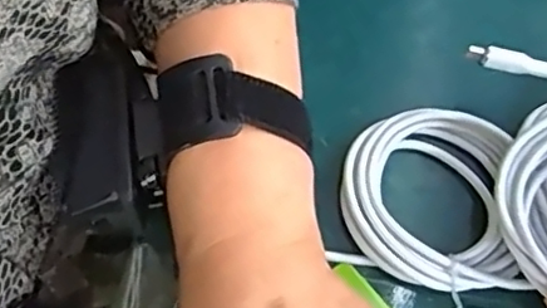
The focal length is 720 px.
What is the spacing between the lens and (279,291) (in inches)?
10.08

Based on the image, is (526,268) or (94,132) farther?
(94,132)

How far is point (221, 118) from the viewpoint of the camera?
26.5cm

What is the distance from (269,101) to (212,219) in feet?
0.175

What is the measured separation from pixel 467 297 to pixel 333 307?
2.82 inches

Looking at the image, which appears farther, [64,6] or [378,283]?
[378,283]

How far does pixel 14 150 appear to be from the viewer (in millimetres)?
288

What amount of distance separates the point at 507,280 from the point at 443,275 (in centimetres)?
2.6

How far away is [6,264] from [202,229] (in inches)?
3.55

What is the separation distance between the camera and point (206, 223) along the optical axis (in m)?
0.262

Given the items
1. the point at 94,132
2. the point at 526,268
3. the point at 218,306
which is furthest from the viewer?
the point at 94,132

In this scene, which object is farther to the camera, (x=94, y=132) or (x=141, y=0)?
(x=94, y=132)

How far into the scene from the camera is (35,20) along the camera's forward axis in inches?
10.04

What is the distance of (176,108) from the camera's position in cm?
27.9

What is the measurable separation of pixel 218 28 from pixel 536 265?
157 mm

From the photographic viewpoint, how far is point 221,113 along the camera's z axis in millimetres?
266

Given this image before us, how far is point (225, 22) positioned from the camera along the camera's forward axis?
28.2 cm

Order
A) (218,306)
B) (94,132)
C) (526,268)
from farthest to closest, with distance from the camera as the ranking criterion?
(94,132) > (526,268) > (218,306)

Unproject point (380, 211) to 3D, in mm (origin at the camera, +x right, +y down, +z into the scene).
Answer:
(46, 25, 307)

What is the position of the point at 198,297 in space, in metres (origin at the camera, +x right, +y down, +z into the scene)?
(-0.027, 0.052, 0.262)

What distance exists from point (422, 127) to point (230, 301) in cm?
12.8

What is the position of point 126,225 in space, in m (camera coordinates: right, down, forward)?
(-0.060, 0.029, 0.294)

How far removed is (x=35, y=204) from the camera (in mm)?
312
